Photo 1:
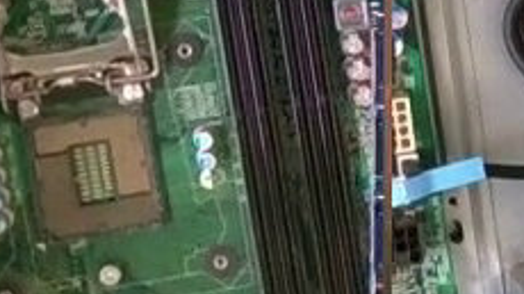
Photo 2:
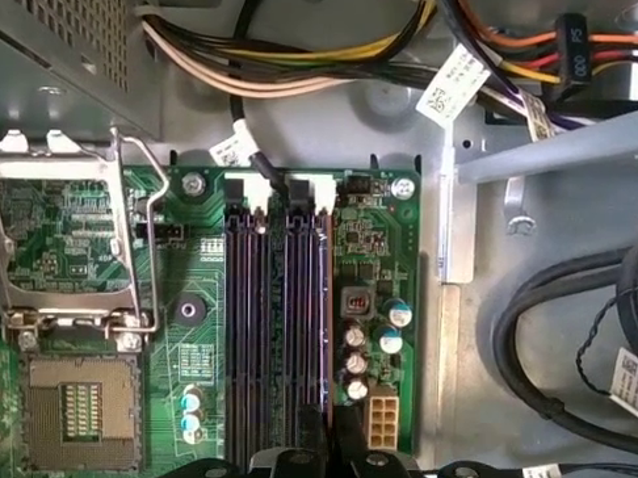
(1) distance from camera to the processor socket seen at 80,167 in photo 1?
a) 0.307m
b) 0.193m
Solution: a)
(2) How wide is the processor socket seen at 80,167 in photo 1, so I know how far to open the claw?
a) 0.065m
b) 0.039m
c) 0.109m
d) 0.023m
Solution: b)
